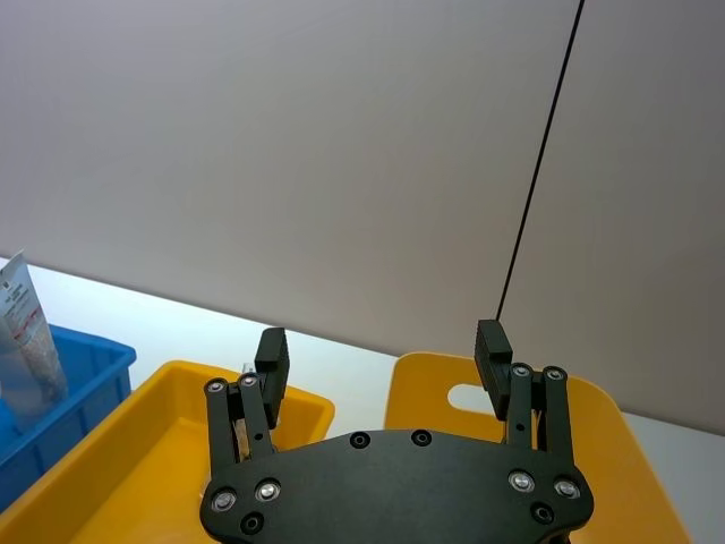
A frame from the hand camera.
I'd like to know the distance between the surface at (119, 68) and the surface at (49, 462).
[1] 437 mm
[2] 209 mm
[3] 48 mm
[4] 100 mm
[1] 437 mm
I'd like to know the distance between the surface at (526, 478) and the surface at (244, 237).
[1] 765 mm
[2] 536 mm
[2] 536 mm
I'd like to know the distance between the surface at (650, 360) and the surface at (310, 25).
[1] 537 mm
[2] 1122 mm
[3] 123 mm
[4] 257 mm
[1] 537 mm
Camera distance of the surface at (119, 68)?
[1] 530 mm
[2] 319 mm
[1] 530 mm
Which is farther away in this picture, the surface at (394, 219) or the surface at (310, 25)?
[1] the surface at (310, 25)
[2] the surface at (394, 219)
[2] the surface at (394, 219)
